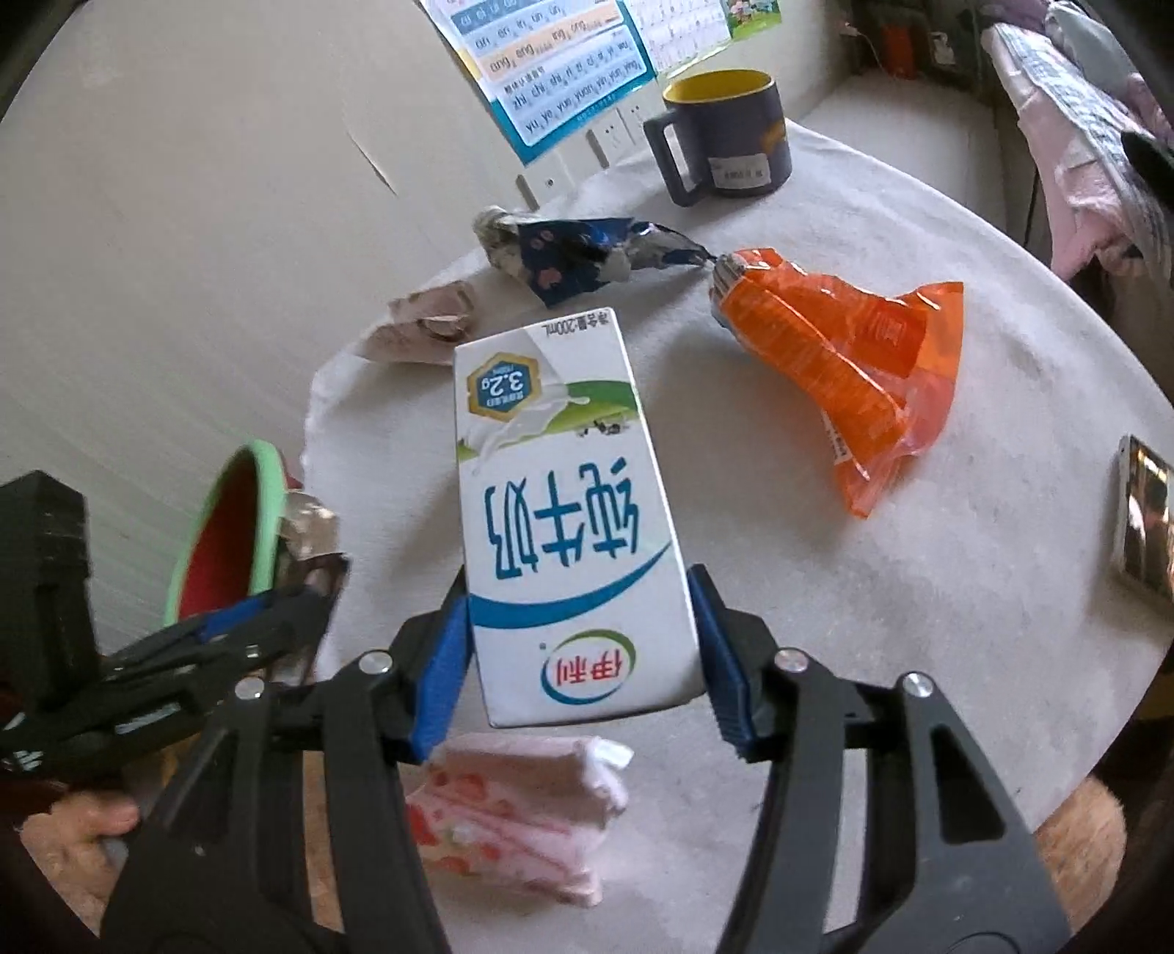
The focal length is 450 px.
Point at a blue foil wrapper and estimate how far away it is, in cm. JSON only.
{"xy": [580, 250], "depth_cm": 24.9}
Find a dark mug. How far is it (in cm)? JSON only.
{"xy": [727, 133], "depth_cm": 22.8}
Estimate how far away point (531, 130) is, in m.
0.558
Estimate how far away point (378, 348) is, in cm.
31.4
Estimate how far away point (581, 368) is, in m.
0.119
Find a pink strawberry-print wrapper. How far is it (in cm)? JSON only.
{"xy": [514, 815], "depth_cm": 12.5}
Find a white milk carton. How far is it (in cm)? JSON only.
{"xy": [566, 514], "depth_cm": 10.2}
